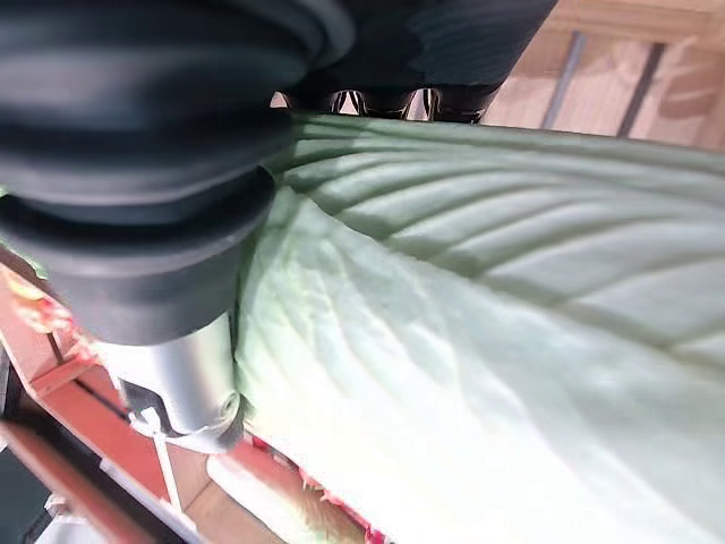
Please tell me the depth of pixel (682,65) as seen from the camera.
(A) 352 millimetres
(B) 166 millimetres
(A)
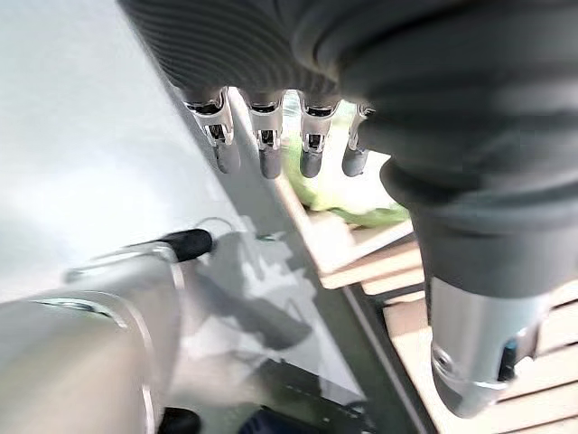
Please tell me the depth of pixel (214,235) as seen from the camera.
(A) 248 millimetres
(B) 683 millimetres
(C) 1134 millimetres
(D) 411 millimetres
(B)
